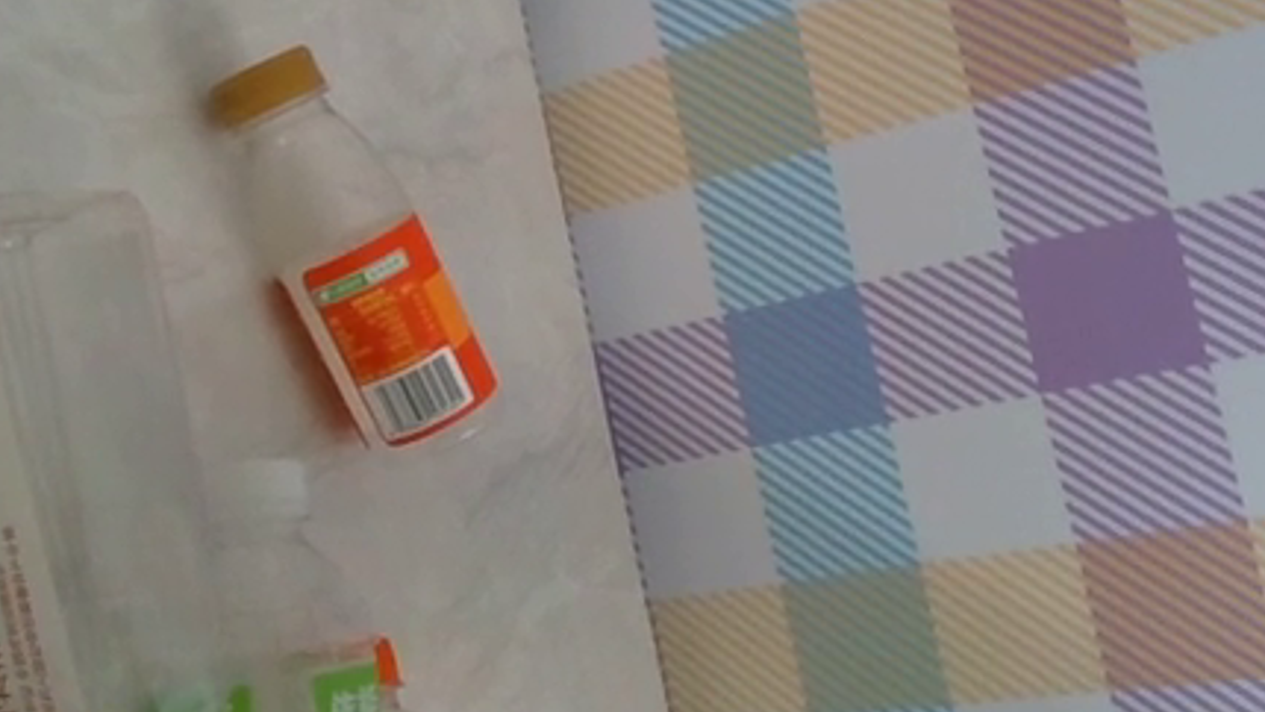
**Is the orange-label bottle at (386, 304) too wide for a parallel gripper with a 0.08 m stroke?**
Nope.

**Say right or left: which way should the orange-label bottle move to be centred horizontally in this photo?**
right

